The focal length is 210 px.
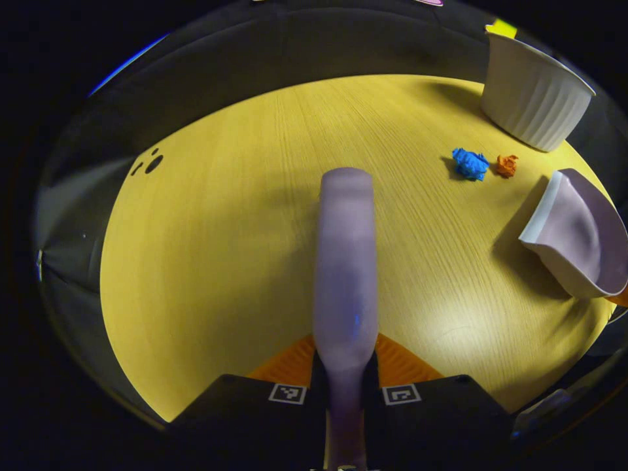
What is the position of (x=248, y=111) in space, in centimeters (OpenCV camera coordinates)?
(-12.1, -23.9, 28.9)

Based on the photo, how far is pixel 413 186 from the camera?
6.90 inches

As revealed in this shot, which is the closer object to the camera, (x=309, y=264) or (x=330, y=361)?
(x=330, y=361)

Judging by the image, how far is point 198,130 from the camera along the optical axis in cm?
30.6

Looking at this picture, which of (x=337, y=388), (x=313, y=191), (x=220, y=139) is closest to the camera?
(x=337, y=388)

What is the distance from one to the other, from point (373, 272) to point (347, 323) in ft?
0.105

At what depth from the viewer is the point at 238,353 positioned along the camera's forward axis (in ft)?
0.484

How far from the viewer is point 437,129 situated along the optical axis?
0.198m

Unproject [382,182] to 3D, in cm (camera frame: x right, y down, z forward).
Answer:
(6.3, -5.7, 18.3)

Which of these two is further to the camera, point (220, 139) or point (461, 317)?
point (220, 139)

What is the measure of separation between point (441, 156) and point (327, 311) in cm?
21.2

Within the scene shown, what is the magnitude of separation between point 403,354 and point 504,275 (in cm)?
12.9

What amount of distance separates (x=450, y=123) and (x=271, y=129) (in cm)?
24.4

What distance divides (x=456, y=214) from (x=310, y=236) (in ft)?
0.439

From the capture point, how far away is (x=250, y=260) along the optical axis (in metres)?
0.179

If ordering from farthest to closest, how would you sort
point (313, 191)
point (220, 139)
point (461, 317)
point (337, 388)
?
point (220, 139), point (313, 191), point (461, 317), point (337, 388)

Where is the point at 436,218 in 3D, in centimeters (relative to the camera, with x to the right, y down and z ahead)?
(10.5, -1.7, 15.9)

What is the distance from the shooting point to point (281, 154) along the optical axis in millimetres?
221

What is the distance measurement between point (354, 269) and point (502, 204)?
0.609 feet

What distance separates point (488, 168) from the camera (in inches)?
6.53

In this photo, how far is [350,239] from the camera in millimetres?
107

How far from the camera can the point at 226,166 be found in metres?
0.234
